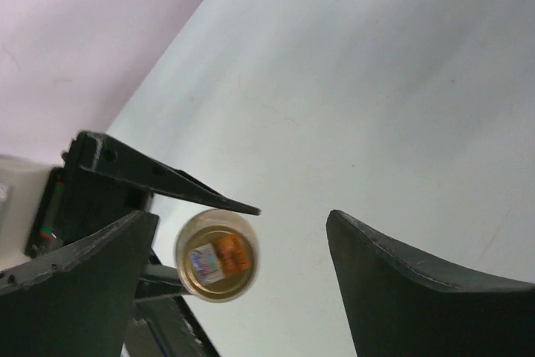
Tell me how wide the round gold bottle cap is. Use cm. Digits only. 4.3
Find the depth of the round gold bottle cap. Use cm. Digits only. 15.9
